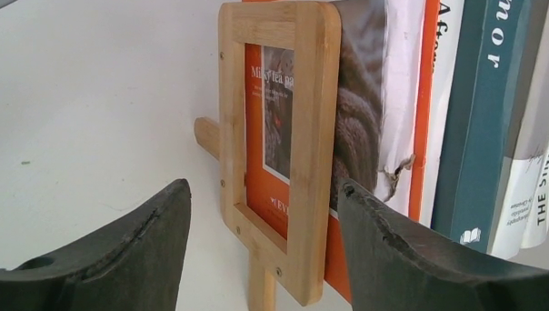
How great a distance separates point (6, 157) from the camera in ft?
1.111

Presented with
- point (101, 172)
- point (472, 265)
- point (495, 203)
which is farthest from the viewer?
point (101, 172)

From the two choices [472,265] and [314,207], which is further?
[314,207]

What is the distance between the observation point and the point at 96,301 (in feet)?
0.218

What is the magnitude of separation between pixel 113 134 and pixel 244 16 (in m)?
0.191

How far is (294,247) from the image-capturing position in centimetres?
26.3

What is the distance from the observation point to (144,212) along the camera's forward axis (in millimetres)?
109

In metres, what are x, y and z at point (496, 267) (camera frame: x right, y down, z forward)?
(0.039, 0.020, 0.069)

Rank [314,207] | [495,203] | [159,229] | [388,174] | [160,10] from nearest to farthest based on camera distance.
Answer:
[159,229]
[388,174]
[314,207]
[495,203]
[160,10]

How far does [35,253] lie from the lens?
315mm

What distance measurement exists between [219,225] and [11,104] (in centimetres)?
22.9

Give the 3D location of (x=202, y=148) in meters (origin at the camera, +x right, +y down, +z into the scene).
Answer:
(-0.078, -0.008, 0.420)

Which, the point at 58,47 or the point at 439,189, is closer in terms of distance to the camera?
the point at 439,189

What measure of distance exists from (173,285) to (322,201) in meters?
0.126

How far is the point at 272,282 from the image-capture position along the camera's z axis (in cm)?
32.7

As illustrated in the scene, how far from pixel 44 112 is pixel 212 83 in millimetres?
183

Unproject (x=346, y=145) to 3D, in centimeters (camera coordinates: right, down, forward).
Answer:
(4.0, -0.6, 21.7)

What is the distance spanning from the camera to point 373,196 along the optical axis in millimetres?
123

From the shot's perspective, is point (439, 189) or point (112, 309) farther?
point (439, 189)

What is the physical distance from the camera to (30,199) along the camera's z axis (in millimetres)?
331

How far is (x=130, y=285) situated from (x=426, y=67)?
172 mm

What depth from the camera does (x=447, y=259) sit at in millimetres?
76

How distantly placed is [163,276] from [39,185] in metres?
0.292
